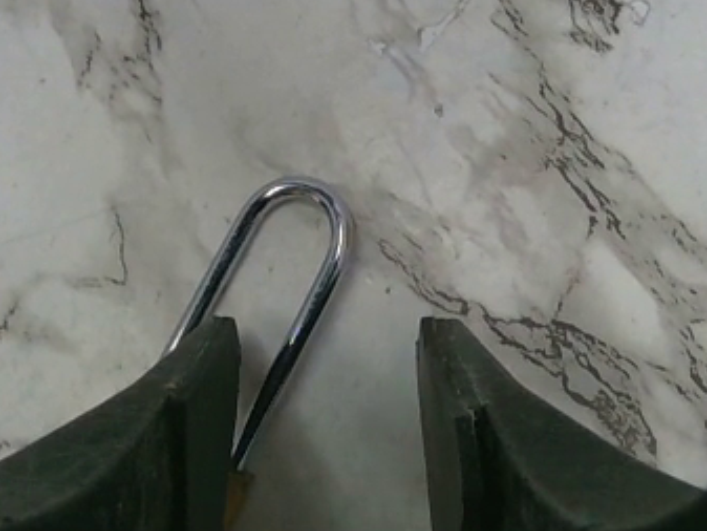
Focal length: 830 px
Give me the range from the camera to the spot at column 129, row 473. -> Its depth is about 8.3 cm.
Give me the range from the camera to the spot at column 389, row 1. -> Its depth is about 16.1 cm.
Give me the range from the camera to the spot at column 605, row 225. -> Its depth is about 15.2 cm.
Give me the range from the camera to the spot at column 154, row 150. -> Its depth is about 16.4 cm.
